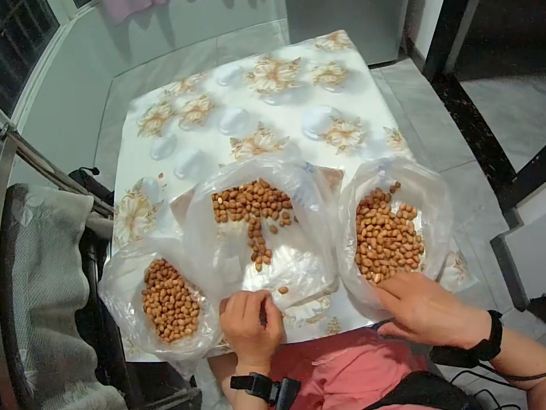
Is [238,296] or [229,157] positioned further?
[229,157]

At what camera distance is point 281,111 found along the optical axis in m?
0.56

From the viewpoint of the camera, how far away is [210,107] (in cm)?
60.9

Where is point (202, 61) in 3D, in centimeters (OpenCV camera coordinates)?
(-48.5, -86.1, 163.4)

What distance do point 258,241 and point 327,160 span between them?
0.18 meters

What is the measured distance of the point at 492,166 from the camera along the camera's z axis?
938 millimetres

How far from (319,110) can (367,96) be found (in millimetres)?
103

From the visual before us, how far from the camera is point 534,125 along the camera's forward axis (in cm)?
93.3

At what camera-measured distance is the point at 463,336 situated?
257 mm

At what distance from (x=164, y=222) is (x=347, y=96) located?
1.434 ft

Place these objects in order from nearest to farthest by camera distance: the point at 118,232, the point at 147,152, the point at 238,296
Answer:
the point at 238,296, the point at 118,232, the point at 147,152

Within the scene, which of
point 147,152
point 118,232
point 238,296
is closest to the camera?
point 238,296

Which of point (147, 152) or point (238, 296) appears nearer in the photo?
point (238, 296)

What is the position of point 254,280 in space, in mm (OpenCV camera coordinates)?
(-31, 117, 444)

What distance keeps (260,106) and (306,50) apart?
0.651 ft

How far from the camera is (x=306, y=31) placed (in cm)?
108.4

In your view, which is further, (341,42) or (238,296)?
(341,42)

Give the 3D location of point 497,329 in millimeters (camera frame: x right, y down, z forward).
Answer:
(249, 159, 244)

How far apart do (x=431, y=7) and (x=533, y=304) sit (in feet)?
4.17

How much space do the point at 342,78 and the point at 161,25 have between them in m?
1.58

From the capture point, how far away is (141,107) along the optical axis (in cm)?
67.0

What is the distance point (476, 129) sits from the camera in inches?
40.63

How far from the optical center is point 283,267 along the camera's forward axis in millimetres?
443
